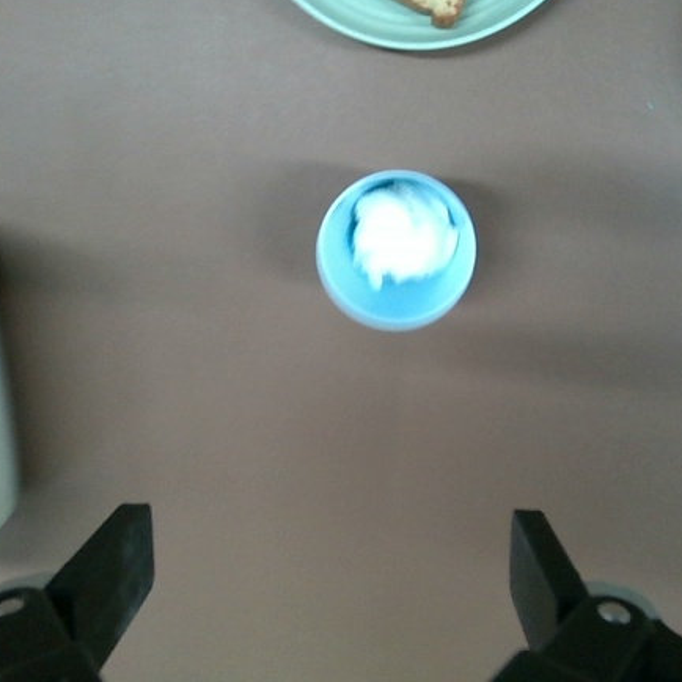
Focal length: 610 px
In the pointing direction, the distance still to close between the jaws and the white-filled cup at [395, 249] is 18.1 cm.
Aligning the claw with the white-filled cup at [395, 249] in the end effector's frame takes 2.3 cm to the right and 8.1 cm up.
